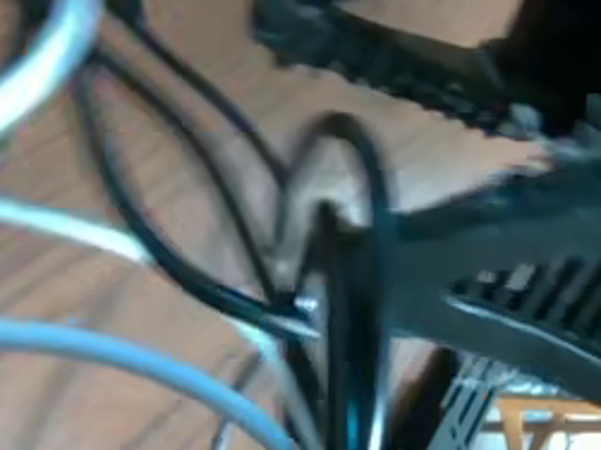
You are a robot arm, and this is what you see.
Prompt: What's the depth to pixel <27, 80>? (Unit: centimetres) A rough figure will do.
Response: approximately 28 cm

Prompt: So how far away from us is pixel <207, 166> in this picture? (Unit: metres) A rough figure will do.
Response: approximately 0.35 m

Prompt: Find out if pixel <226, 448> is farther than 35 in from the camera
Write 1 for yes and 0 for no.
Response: 0

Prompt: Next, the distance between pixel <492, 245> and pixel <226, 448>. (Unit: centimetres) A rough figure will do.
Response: approximately 29 cm

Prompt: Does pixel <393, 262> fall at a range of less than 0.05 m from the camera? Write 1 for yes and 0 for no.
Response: 0

